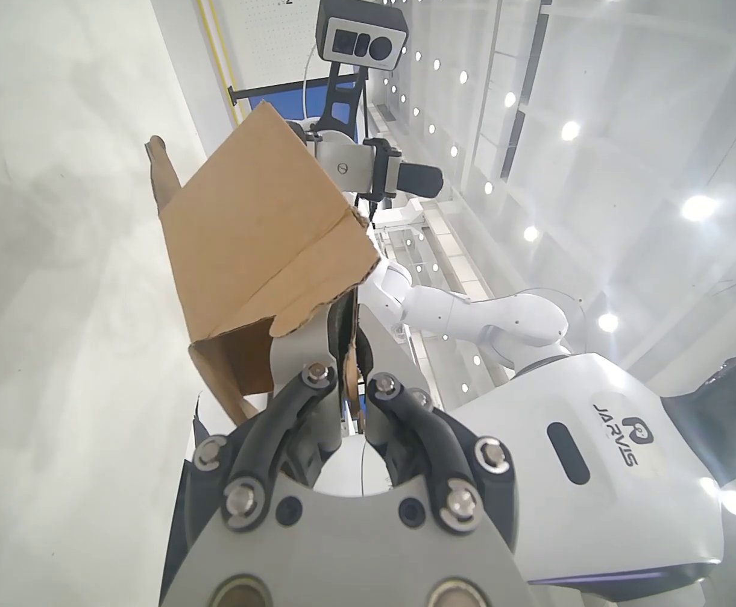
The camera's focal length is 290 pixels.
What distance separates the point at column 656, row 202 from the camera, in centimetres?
313.8 centimetres.
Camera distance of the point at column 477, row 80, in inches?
204.0 inches.
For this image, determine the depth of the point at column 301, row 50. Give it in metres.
2.229 metres.
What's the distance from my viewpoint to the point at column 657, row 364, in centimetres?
343.1 centimetres.
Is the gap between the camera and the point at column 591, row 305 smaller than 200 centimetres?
No.
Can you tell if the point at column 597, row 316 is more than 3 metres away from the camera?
Yes.
